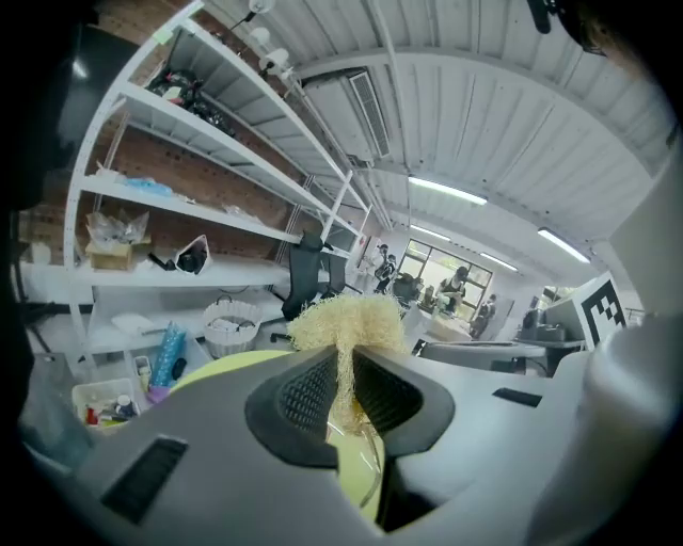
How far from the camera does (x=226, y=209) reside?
3.555 ft

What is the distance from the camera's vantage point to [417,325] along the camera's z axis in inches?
64.37

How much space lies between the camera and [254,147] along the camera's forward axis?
1316 mm

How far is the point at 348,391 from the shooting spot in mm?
99

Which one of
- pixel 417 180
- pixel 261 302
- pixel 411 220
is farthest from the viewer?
pixel 411 220

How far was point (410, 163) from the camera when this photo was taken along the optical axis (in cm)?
245.7

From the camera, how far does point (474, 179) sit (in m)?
1.990

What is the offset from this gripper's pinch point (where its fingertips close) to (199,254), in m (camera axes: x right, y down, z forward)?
(-1.050, -0.158, 0.839)

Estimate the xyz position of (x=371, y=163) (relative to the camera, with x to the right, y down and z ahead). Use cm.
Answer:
(54.1, -192.3, 263.0)

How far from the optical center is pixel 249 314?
122.7cm

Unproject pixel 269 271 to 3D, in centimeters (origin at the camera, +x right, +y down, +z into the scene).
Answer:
(-79.2, 3.0, 167.2)

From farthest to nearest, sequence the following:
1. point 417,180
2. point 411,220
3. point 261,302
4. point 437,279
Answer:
point 437,279
point 411,220
point 417,180
point 261,302

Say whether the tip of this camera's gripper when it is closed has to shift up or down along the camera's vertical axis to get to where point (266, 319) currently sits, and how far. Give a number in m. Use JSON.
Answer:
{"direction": "down", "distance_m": 0.489}

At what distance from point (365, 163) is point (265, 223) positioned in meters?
2.043

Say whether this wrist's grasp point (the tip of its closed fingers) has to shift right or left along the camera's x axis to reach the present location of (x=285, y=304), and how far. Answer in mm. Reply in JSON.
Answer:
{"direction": "left", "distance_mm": 508}

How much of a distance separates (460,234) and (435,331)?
362.9 centimetres

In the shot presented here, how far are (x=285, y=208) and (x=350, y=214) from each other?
1.382m

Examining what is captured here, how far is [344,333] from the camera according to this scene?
0.357 feet

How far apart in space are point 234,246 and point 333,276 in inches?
49.17

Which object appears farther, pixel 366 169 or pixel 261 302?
pixel 366 169

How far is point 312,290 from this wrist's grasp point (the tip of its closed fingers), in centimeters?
160.8

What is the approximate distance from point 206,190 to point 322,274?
1956 mm

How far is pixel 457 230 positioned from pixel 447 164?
2.526 m

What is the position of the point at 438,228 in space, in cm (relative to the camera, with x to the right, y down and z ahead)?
(286.6, -119.8, 436.2)

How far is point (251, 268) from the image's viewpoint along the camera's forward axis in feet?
4.965

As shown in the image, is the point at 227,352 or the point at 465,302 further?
the point at 465,302

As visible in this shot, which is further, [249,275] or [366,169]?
[366,169]
